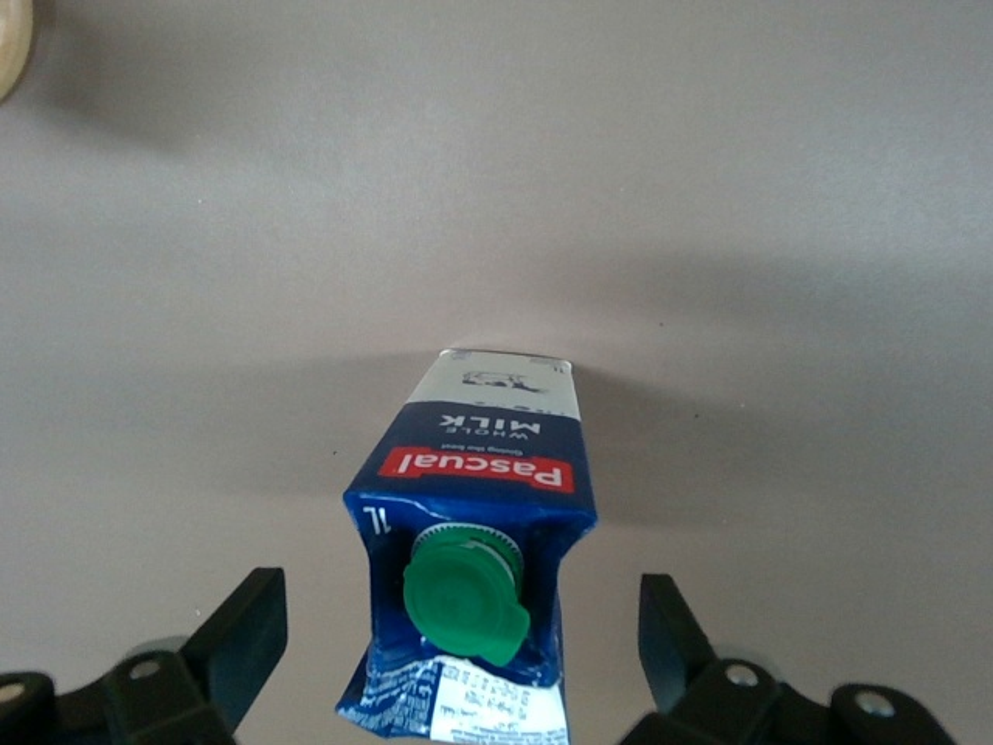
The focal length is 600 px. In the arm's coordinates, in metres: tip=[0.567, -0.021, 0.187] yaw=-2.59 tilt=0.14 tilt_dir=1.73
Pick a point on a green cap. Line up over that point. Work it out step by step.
Green cap: pixel (463, 575)
Going straight down, the gripper lands at: (463, 606)
Error right in the picture ≈ 0.001 m
Error up in the picture ≈ 0.016 m
Picture right, in the arm's axes = (cos(yaw), sin(yaw)) = (cos(-2.59), sin(-2.59)) = (-0.852, -0.524)
Picture up, in the arm's axes = (-sin(yaw), cos(yaw)) = (0.524, -0.852)
Move = error right × picture right + error up × picture up = 0.001 × (-0.852, -0.524) + 0.016 × (0.524, -0.852) = (0.008, -0.014) m
New position = tip + move = (0.567, -0.021) + (0.008, -0.014) = (0.575, -0.035) m
Length of the move = √(0.008² + (-0.014)²) = 0.016 m
Lined up already (within 0.02 m)? 0.016 < 0.02, so yes
